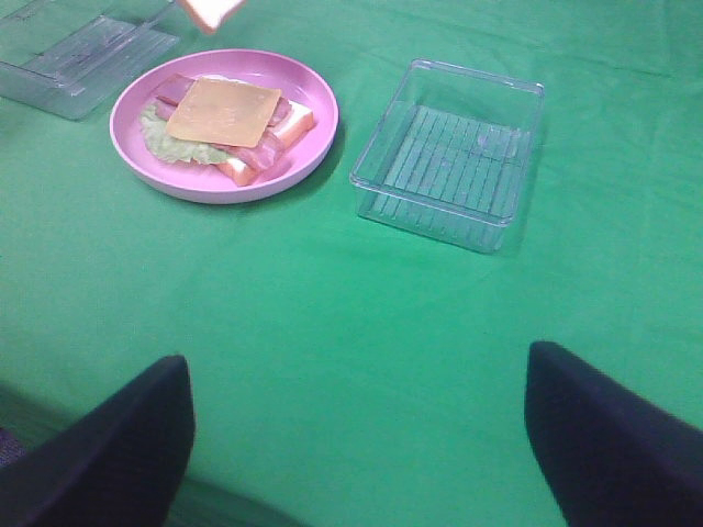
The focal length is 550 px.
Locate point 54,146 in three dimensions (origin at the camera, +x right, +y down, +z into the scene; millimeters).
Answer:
(-275, -90, 515)

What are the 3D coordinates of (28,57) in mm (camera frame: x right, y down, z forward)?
(-350, -201, 601)

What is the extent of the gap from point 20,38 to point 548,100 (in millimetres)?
588

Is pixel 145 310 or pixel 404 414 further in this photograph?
pixel 145 310

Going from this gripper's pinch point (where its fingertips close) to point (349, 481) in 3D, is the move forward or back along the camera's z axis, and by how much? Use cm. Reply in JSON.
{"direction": "forward", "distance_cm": 21.3}

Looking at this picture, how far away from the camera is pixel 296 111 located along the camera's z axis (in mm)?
524

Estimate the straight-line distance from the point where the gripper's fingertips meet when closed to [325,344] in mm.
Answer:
276

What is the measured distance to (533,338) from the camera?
0.402m

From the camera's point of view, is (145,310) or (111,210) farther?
(111,210)

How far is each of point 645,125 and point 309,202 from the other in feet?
1.173

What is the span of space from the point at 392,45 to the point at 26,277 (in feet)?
1.478

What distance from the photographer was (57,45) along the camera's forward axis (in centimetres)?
61.7

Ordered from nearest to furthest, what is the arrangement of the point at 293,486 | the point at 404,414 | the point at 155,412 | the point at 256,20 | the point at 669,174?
the point at 155,412 < the point at 293,486 < the point at 404,414 < the point at 669,174 < the point at 256,20

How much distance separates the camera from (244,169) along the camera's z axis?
47.7cm

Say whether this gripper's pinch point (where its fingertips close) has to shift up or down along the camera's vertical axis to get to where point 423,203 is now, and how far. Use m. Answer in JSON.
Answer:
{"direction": "up", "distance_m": 0.062}

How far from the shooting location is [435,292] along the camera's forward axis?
0.424m

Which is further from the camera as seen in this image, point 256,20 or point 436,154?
point 256,20

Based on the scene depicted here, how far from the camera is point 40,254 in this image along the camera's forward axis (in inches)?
17.13

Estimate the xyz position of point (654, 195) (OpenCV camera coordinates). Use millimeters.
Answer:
(274, -43, 501)

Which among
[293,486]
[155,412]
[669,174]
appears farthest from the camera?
[669,174]

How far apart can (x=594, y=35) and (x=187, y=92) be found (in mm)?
488

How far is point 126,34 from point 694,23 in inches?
27.43

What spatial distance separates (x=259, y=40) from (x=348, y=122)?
17.8 cm

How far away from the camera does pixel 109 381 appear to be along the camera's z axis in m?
0.370

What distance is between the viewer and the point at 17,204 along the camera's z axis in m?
0.467

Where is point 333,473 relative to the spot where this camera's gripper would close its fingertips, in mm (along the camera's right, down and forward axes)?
(-11, 109, 216)

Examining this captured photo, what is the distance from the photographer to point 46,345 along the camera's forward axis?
0.386 m
